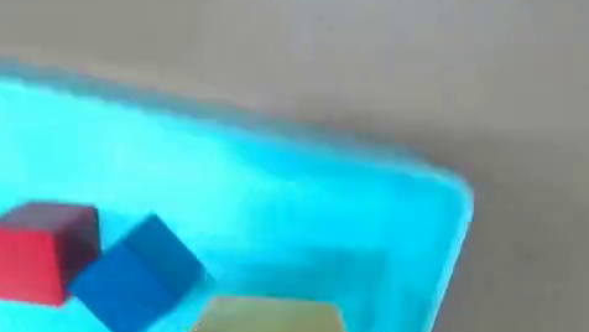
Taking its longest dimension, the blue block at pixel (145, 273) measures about 67 millimeters.
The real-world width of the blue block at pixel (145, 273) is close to 47 millimeters.
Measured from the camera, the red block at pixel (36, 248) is 268 millimeters away.
